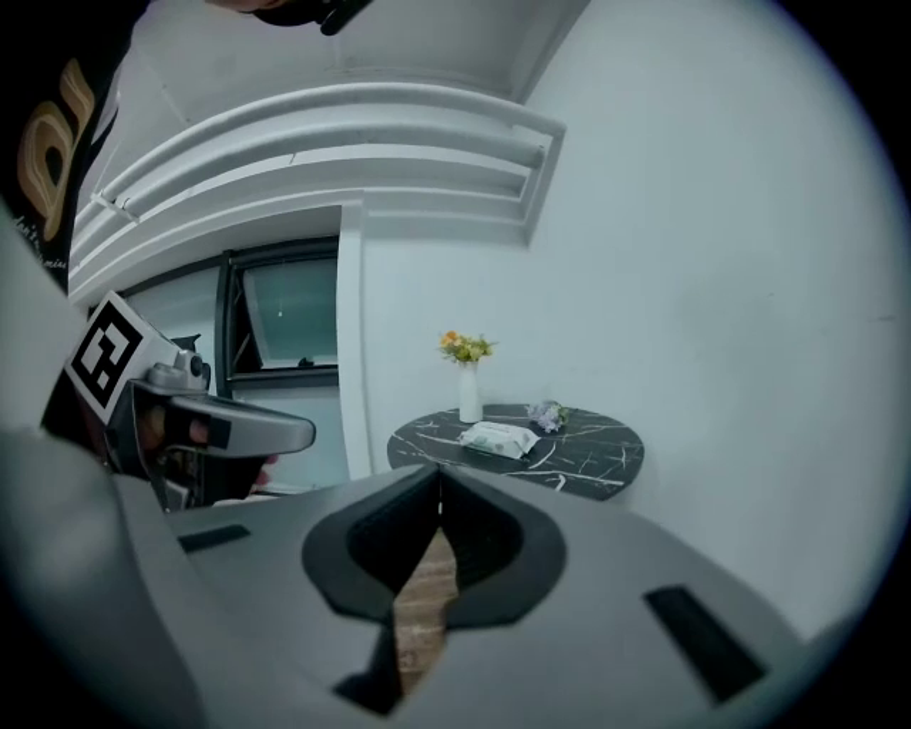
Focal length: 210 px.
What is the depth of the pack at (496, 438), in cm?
56.9
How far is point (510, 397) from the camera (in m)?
1.148
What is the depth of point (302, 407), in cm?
122.0
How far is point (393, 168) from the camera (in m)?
0.940
